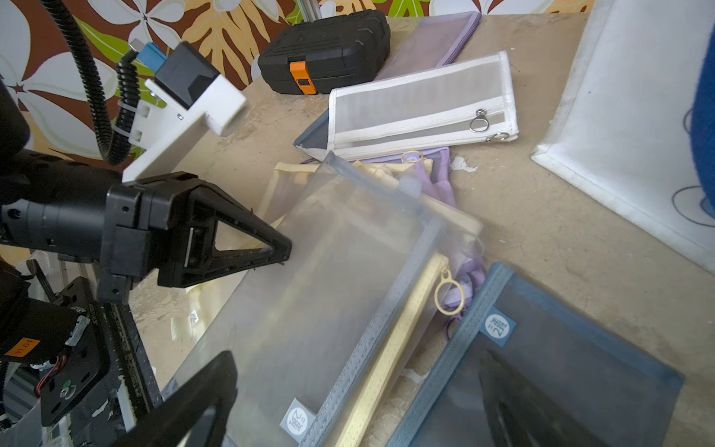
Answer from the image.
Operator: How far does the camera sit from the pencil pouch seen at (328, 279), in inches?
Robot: 8.8 inches
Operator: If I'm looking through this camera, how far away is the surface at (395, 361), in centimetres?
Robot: 18.3 centimetres
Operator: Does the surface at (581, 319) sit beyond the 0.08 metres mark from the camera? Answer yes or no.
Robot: Yes
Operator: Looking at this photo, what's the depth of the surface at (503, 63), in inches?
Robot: 11.0 inches
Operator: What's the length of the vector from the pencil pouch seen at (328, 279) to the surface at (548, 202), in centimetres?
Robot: 21.7 centimetres
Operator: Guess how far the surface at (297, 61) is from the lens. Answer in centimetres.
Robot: 44.1 centimetres
